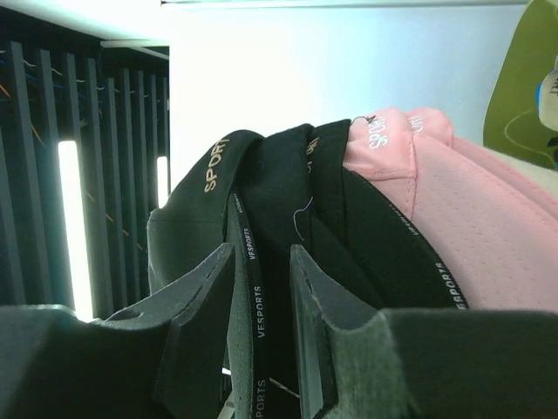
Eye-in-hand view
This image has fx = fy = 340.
Can you tell me whether the surface at (x=89, y=120) or the surface at (x=207, y=260) is closer to the camera?
The surface at (x=207, y=260)
How far from the surface at (x=80, y=34) is the surface at (x=319, y=62), in centimeters?
174.7 centimeters
What is the distance between the surface at (x=463, y=303) and the surface at (x=260, y=22), measured point to point, in centimeters?
84.7 centimeters
Can you tell how far the surface at (x=463, y=303) is from the camera, in centimeters?
12.2 centimeters
